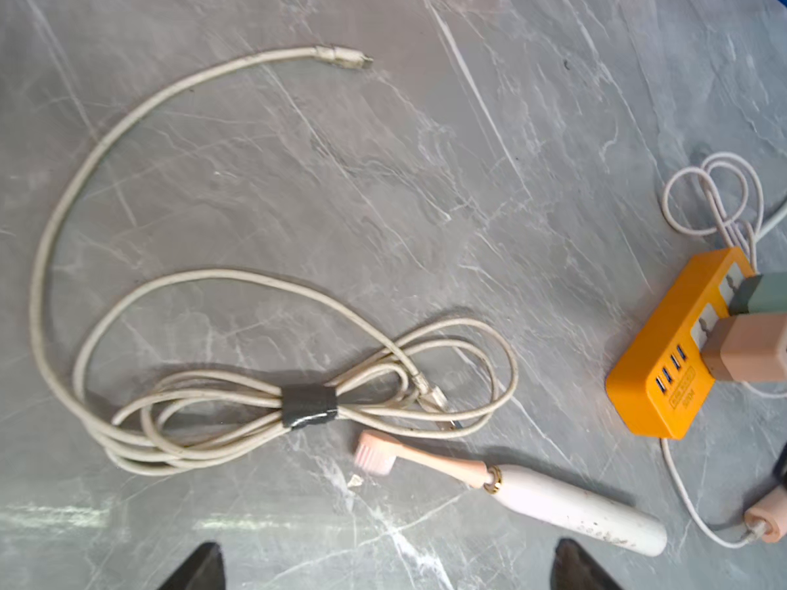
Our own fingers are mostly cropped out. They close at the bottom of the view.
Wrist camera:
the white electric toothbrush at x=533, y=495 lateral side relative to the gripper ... right
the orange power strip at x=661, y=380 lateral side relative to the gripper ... right
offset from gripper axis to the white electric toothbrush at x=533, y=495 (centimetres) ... 8.1 to the right, then 11.0 down
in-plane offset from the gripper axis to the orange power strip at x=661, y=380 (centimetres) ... 17.8 to the right, then 7.9 down
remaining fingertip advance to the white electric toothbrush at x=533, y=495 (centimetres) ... 11.6
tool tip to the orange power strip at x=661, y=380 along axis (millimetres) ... 178
